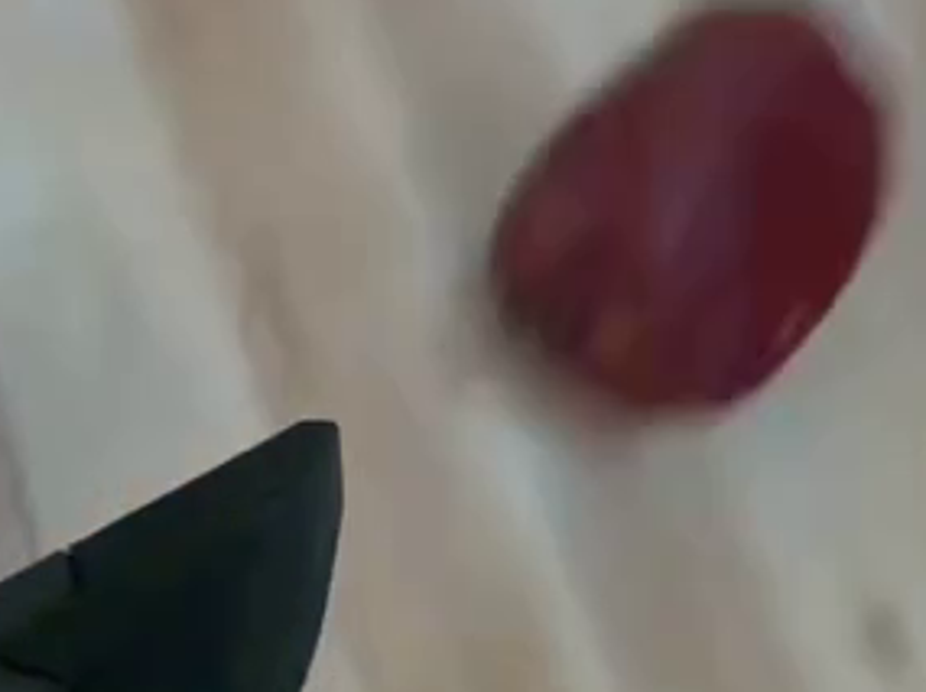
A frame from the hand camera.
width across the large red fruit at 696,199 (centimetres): 7.3
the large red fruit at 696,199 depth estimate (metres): 0.172
